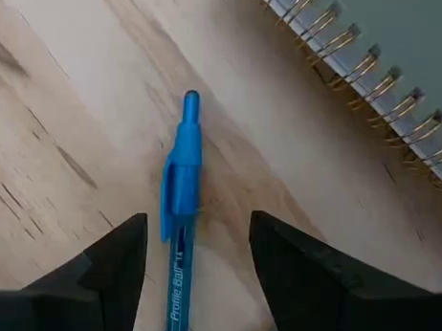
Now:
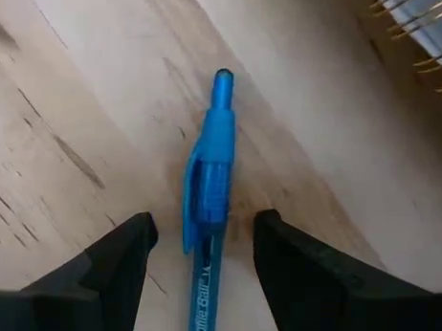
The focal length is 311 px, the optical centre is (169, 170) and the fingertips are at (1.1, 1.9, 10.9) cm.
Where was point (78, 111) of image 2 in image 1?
[77, 126]
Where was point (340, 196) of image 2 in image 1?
[294, 193]
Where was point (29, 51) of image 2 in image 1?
[38, 80]
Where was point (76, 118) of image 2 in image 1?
[74, 132]
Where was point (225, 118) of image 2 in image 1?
[193, 129]
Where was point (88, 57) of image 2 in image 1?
[85, 84]
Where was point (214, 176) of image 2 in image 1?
[185, 177]
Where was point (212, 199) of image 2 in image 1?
[184, 195]
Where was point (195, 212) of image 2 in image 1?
[170, 206]
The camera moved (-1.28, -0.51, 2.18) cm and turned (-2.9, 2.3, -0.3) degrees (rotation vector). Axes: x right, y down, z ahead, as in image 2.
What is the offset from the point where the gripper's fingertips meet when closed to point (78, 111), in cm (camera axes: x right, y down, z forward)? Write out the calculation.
Same point in image 1: (77, 126)
Lens distortion: small
With the camera's turn undone = (77, 126) rotated by (2.9, -2.3, 0.3) degrees = (63, 109)
Disparity in x = 63 − 78 = -15 px
Pixels from centre = 63 − 169 = -106 px
Depth = (focal length × move right − pixels from centre × move ahead) / disparity = (311 × (-1.28) − (-106) × 2.18) / (-15) = (-398.08 − (-231.08)) / (-15) = -167 / (-15) = 11.1 cm
Right of the camera = (x − centre x) × depth / focal length = (78 − 169) × 11.1 / 311 = -3.2 cm
Down from the camera = (y − centre y) × depth / focal length = (111 − 170) × 11.1 / 311 = -2.1 cm
Offset = (right, down, depth) − fingertips = (-3.2, -2.1, 11.1) − (1.1, 1.9, 10.9) = (-4.3, -4.0, 0.2) cm
Is that point where the fingertips would close? no
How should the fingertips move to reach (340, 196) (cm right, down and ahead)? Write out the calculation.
Same point in image 1: (294, 193)
Lens distortion: small
With the camera's turn undone = (294, 193) rotated by (2.9, -2.3, 0.3) degrees = (279, 178)
Disparity in x = 279 − 340 = -61 px
Pixels from centre = 279 − 169 = 110 px
Depth = (focal length × move right − pixels from centre × move ahead) / disparity = (311 × (-1.28) − 110 × 2.18) / (-61) = (-398.08 − 239.8) / (-61) = -637.88 / (-61) = 10.5 cm
Right of the camera = (x − centre x) × depth / focal length = (340 − 169) × 10.5 / 311 = 5.8 cm
Down from the camera = (y − centre y) × depth / focal length = (196 − 170) × 10.5 / 311 = 0.9 cm
Offset = (right, down, depth) − fingertips = (5.8, 0.9, 10.5) − (1.1, 1.9, 10.9) = (4.7, -1.0, -0.4) cm
Is that point where the fingertips would close? maybe
